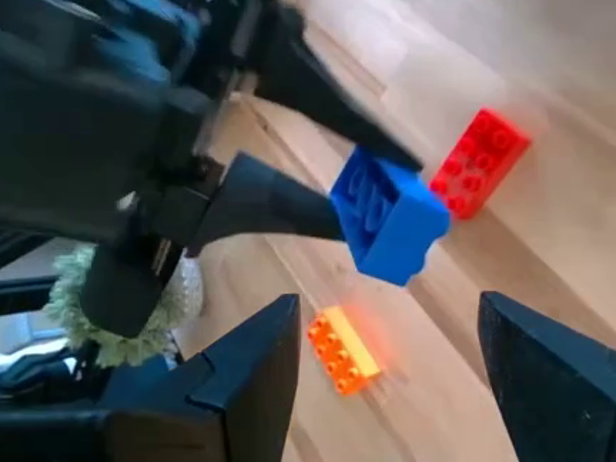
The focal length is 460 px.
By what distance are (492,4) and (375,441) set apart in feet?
1.07

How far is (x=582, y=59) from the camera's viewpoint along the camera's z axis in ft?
0.79

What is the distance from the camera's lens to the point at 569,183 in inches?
9.78

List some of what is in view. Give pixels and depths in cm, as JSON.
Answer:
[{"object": "blue brick", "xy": [388, 218], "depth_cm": 15.0}]

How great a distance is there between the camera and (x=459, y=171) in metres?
0.28

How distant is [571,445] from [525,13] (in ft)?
0.88

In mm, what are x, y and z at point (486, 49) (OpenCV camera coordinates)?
(112, -114, 280)

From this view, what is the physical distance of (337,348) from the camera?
0.36 metres

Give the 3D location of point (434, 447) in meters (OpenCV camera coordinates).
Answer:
(0.091, 0.155, 0.323)

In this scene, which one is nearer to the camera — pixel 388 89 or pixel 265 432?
pixel 265 432

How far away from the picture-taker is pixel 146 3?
149 mm

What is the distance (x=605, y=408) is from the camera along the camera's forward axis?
58mm

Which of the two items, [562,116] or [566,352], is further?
[562,116]

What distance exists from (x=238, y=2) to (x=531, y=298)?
22.5 cm

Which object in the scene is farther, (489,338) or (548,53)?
(548,53)

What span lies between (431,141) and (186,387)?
0.28 metres

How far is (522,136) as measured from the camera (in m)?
0.26

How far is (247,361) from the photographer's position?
7.2 cm
